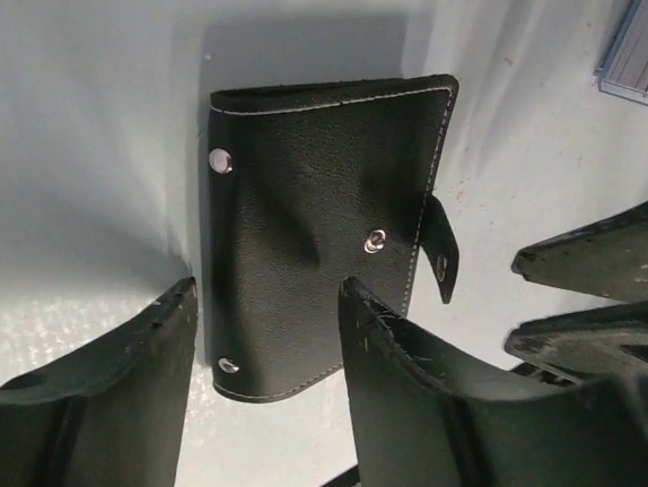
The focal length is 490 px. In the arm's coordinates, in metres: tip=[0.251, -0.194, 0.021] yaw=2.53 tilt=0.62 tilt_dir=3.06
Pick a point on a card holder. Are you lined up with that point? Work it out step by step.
Card holder: at (318, 193)
Going straight down, the gripper lands at: (264, 289)
Offset right in the picture ≈ 0.017 m
Offset up in the picture ≈ 0.029 m
Picture right, in the arm's axes = (cos(yaw), sin(yaw)) = (cos(2.53), sin(2.53)) = (-0.819, 0.574)
Picture up, in the arm's axes = (-sin(yaw), cos(yaw)) = (-0.574, -0.819)
Move = offset right · picture right + offset up · picture up = 0.017 · (-0.819, 0.574) + 0.029 · (-0.574, -0.819) = (-0.031, -0.014) m
Goal = tip + move = (0.251, -0.194) + (-0.031, -0.014) = (0.220, -0.208) m
Distance to move = √((-0.031)² + (-0.014)²) = 0.034 m
Lined up (within 0.02 m)? 0.034 ≥ 0.02, so no
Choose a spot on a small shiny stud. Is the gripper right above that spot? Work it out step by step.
Small shiny stud: at (376, 241)
Going straight down, the gripper lands at: (264, 289)
Offset right in the picture ≈ 0.042 m
Offset up in the picture ≈ 0.005 m
Picture right, in the arm's axes = (cos(yaw), sin(yaw)) = (cos(2.53), sin(2.53)) = (-0.819, 0.574)
Picture up, in the arm's axes = (-sin(yaw), cos(yaw)) = (-0.574, -0.819)
Move = offset right · picture right + offset up · picture up = 0.042 · (-0.819, 0.574) + 0.005 · (-0.574, -0.819) = (-0.037, 0.020) m
Goal = tip + move = (0.251, -0.194) + (-0.037, 0.020) = (0.214, -0.174) m
Distance to move = √((-0.037)² + 0.020²) = 0.042 m
Lined up (within 0.02 m)? 0.042 ≥ 0.02, so no
